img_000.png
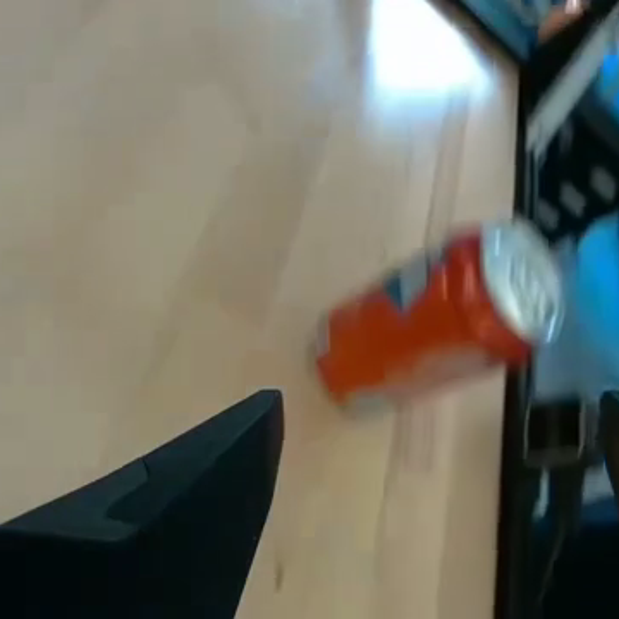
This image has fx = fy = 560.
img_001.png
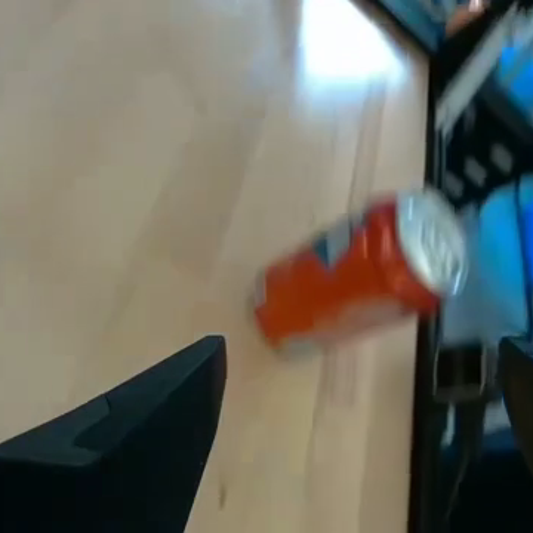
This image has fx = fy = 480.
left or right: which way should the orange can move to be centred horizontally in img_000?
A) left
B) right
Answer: A) left
